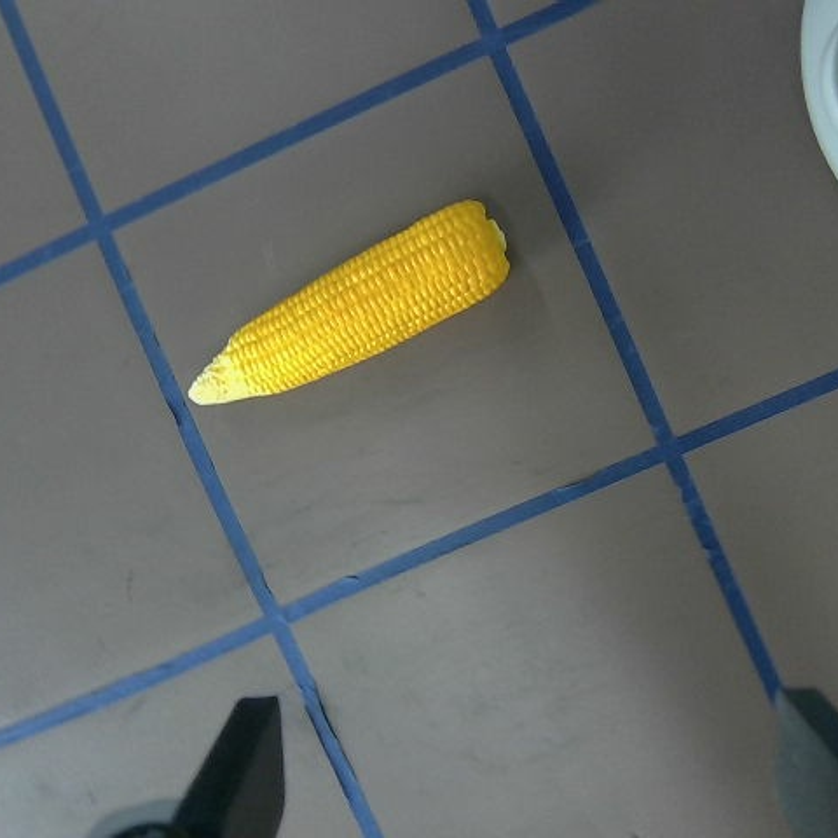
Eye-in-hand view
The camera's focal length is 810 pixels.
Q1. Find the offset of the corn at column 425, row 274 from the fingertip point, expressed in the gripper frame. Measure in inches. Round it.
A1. left by 1 / up by 4 / forward by 10

